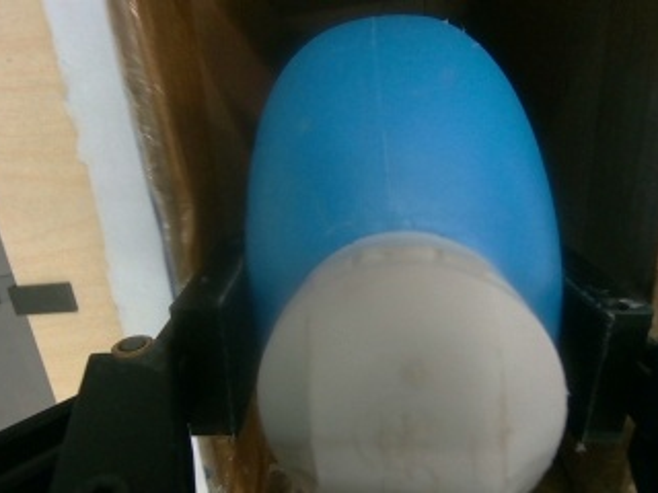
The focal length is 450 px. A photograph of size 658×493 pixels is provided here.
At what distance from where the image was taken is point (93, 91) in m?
0.250

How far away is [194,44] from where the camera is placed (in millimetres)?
100

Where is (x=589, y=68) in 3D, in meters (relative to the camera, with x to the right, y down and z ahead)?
(0.066, -0.045, 0.111)

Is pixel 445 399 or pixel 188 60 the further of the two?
pixel 188 60

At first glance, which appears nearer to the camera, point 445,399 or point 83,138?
point 445,399

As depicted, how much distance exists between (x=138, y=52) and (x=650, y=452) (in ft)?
0.355

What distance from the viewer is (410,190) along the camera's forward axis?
0.232 feet

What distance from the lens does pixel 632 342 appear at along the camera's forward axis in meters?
0.069

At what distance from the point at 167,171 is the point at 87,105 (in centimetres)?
20.5

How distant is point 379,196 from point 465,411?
34 millimetres

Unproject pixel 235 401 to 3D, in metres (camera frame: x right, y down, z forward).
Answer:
(-0.016, 0.027, 0.078)

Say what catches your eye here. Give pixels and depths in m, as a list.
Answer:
- blue bottle (406,163): 0.072 m

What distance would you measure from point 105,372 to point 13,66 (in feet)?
0.907

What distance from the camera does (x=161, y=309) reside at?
0.949 feet

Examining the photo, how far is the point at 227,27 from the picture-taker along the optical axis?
0.123 m

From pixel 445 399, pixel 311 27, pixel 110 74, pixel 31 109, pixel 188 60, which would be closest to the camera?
pixel 445 399

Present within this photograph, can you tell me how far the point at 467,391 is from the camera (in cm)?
5.4

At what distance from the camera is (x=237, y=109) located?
0.419 feet
